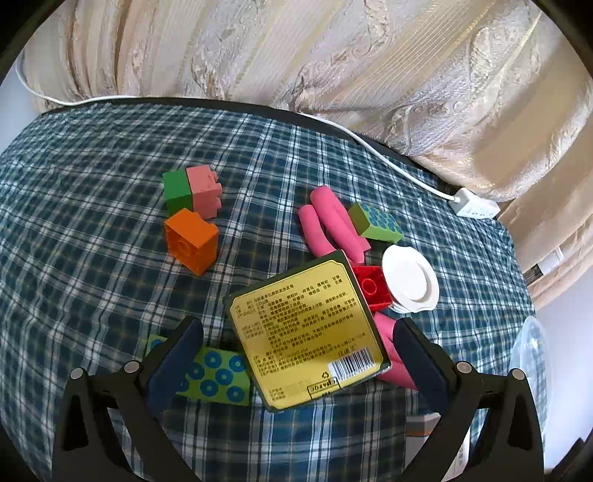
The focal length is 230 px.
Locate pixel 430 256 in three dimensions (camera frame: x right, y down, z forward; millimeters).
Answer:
(155, 5, 234)

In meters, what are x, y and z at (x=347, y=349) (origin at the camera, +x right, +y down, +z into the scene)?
(0.023, 0.044, 0.096)

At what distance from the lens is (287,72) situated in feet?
0.851

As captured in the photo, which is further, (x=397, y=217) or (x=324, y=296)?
(x=397, y=217)

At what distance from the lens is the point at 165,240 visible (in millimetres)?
151

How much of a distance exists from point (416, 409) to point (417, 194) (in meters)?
0.286

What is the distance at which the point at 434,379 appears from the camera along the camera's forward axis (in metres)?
0.063

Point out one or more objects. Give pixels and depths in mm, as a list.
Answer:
- pink foam toy [334,226]: 184 mm
- white lid [410,284]: 173 mm
- flat green block [215,375]: 102 mm
- red block [371,286]: 159 mm

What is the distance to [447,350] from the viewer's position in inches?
6.65

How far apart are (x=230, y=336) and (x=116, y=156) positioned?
0.232 m

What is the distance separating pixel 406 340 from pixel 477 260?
11.34 inches

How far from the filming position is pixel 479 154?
304mm

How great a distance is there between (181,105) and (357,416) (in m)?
0.430

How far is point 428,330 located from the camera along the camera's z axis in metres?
0.175

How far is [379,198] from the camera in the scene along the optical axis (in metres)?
0.262

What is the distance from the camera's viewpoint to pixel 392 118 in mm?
286

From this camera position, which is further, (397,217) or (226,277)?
(397,217)

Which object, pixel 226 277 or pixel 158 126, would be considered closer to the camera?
pixel 226 277
